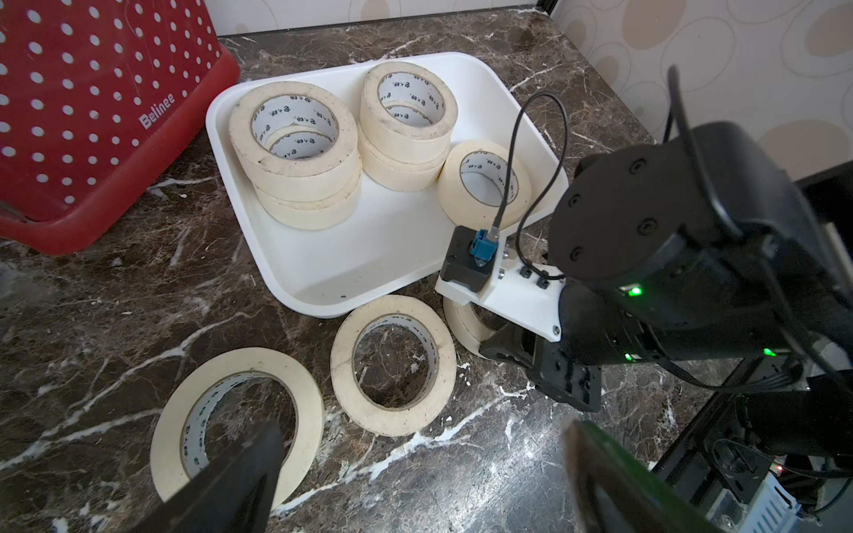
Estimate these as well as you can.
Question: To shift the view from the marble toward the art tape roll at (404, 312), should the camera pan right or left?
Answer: right

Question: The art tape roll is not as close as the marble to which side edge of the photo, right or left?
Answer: left

